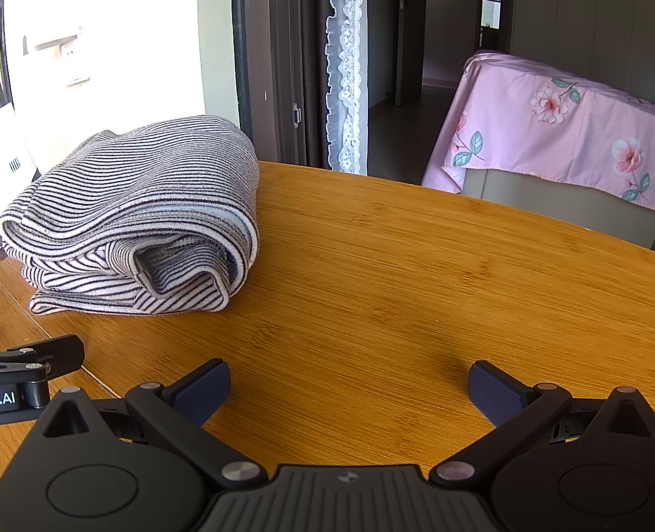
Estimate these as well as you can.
Operator: Estimate the true distance between the spot at pixel [416, 10] and the spot at pixel [85, 135]. (in mm) Return JSON.
Robot: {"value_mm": 2794}
Operator: Say the depth of the spot at pixel [472, 451]. (in mm) Return JSON.
Robot: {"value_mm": 59}
Operator: Quick one: depth of the spot at pixel [416, 10], in mm? Return JSON.
Robot: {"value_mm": 2366}
